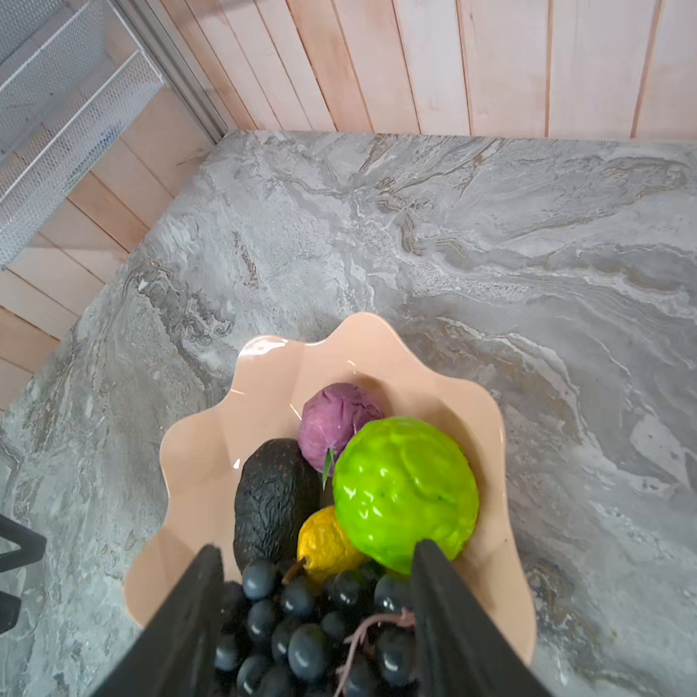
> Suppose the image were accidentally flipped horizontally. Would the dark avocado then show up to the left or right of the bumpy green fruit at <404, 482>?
right
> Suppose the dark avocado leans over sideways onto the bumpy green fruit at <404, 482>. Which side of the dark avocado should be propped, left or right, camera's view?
right
